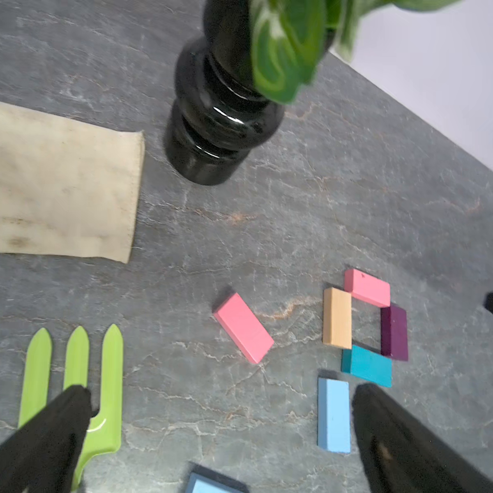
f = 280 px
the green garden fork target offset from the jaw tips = left by 85 millimeters, down by 130 millimeters, forward by 65 millimeters
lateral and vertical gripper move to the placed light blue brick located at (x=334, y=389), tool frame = right by 124 millimeters, down by 168 millimeters
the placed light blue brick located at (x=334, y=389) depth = 286 millimeters
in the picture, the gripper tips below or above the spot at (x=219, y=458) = above
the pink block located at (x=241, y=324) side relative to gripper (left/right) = right
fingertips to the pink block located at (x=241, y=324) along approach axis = 143 millimeters
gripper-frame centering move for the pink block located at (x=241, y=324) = right by 26 millimeters, down by 98 millimeters
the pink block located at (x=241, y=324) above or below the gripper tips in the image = above
